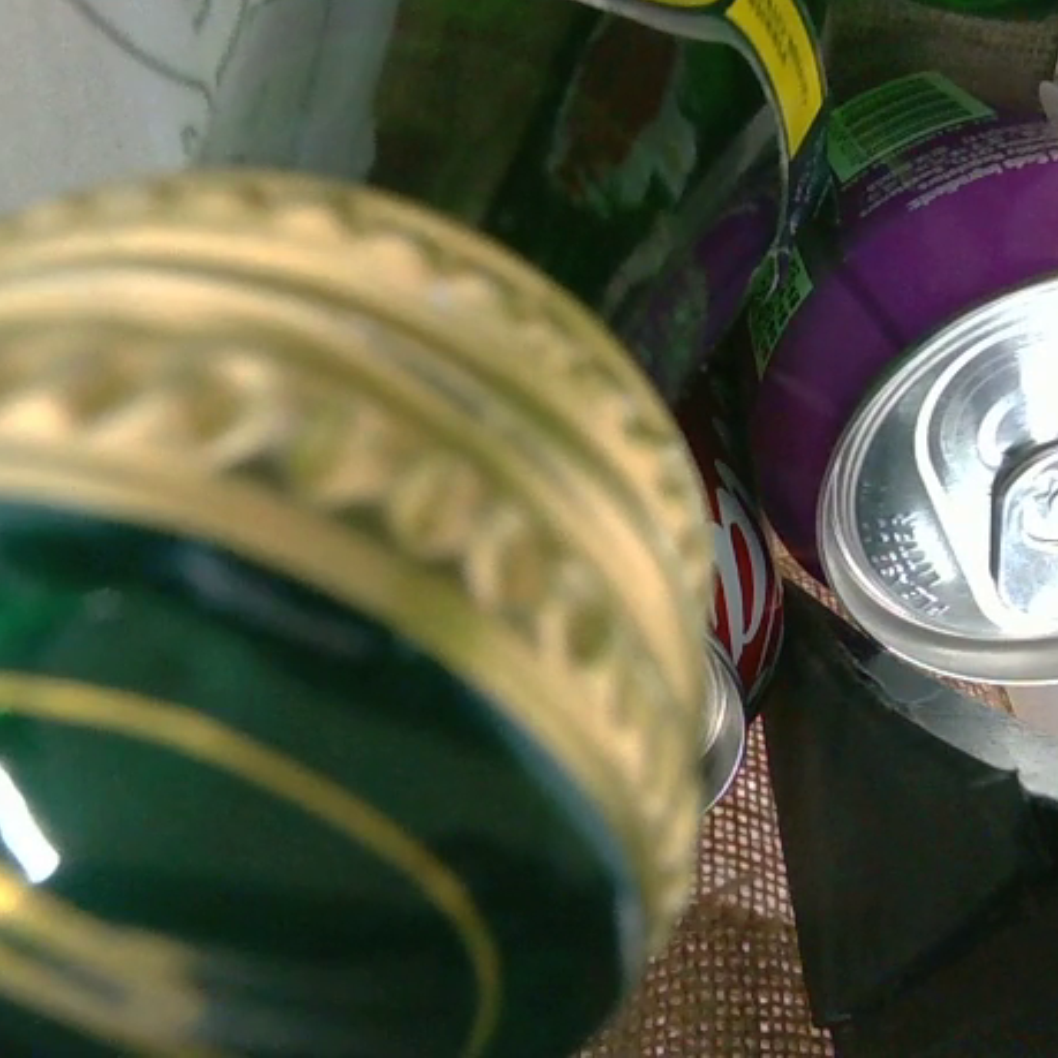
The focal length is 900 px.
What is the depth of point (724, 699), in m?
0.109
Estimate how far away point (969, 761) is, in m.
0.077
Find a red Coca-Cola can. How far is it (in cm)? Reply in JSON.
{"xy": [743, 632], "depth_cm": 11.3}
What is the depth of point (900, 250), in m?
0.094
